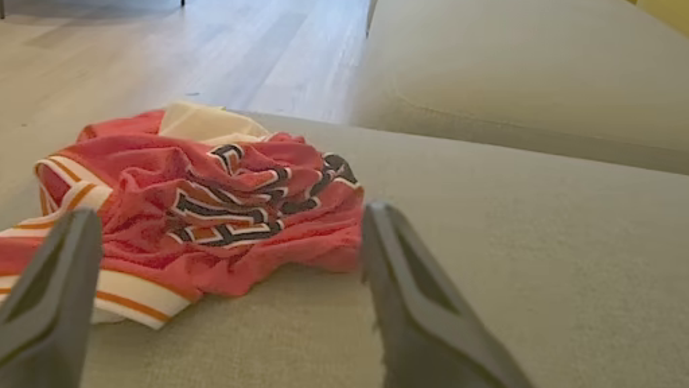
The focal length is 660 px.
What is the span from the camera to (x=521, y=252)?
16.37 inches

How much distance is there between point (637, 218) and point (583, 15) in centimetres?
87.4

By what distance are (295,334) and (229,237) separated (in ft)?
0.205

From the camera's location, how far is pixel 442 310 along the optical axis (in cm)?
8.5

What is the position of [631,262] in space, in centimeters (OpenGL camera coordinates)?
(16.7, -4.0, -42.4)

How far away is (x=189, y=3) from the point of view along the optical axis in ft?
8.225

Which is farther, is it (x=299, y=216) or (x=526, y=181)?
(x=526, y=181)

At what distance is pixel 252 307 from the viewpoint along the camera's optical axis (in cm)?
33.2

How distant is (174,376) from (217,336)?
1.22 inches

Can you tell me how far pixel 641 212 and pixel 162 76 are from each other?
4.797 feet

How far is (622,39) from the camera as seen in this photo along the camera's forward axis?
1.105 meters

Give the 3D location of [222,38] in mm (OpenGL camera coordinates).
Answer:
(-398, 514, -2125)

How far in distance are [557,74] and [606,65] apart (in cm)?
11.4

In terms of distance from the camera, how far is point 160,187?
0.317 m

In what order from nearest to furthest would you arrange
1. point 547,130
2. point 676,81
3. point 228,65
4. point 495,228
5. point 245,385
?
point 245,385 < point 495,228 < point 547,130 < point 676,81 < point 228,65

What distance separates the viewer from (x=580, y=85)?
2.762 ft

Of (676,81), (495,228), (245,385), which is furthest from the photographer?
(676,81)

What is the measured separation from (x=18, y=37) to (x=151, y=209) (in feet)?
6.022

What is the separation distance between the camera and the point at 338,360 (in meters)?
0.314

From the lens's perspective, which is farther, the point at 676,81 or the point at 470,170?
the point at 676,81

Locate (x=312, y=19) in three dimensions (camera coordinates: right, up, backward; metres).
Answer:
(-0.122, 0.670, -2.525)

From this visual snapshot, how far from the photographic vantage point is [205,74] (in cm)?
178.7
